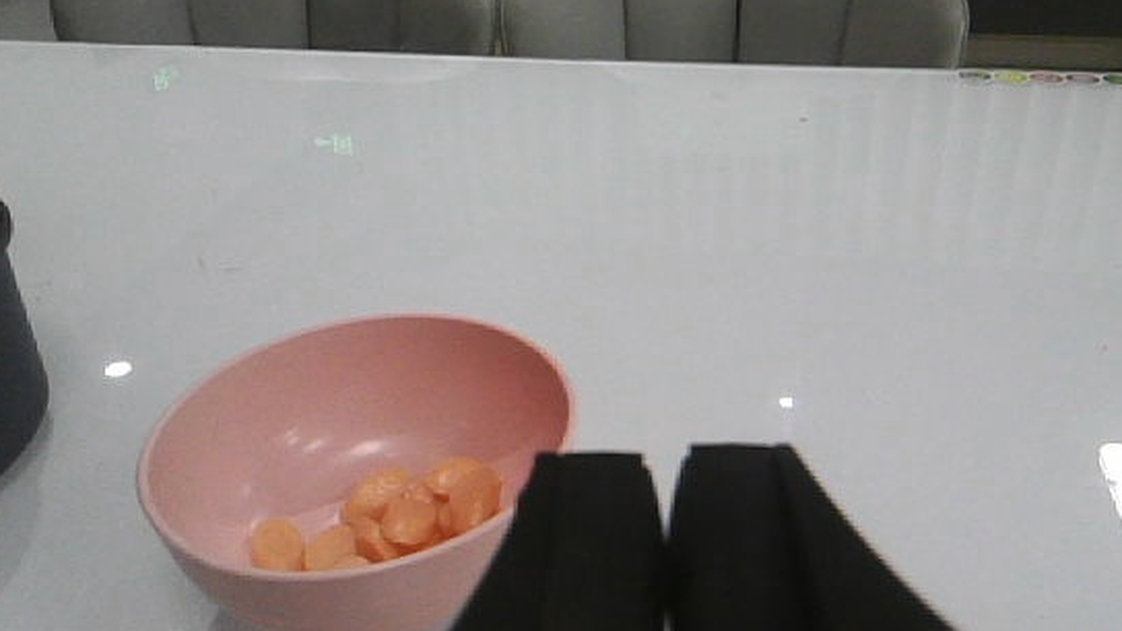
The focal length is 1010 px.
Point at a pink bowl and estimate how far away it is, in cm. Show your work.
Position in the image: (343, 401)
Endpoints: (243, 620), (437, 316)
Span in pixels = √((437 - 243)² + (620 - 316)²) = 361 px
Real span ≈ 12.9 cm
Distance from the camera = focal length · real span / span in pixels = 1010 · 12.9 / 361 = 36.1 cm
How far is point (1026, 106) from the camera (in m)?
0.753
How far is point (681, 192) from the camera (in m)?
0.625
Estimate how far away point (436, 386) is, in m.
0.390
